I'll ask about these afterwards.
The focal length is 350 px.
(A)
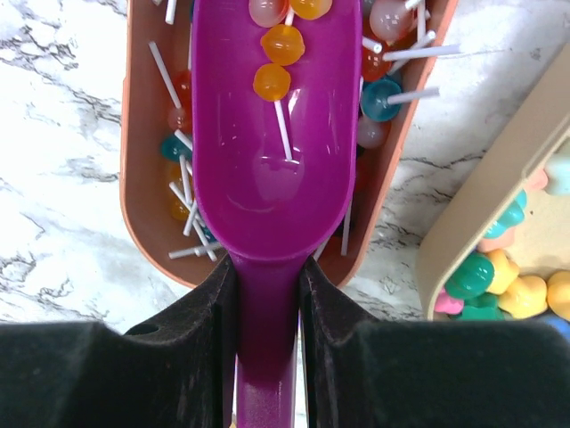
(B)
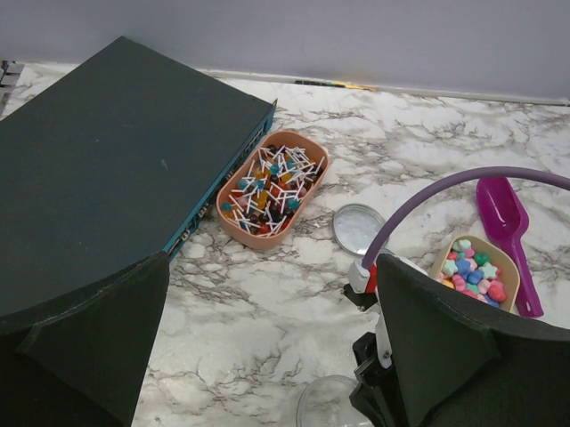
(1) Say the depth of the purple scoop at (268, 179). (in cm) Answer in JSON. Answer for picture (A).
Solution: {"estimate_cm": 14.2}
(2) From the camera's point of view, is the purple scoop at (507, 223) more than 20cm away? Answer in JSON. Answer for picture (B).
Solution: {"estimate": true}
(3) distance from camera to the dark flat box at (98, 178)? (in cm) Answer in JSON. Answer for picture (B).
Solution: {"estimate_cm": 43.8}
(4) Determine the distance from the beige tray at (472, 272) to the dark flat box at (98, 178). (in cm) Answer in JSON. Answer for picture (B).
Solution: {"estimate_cm": 51.5}
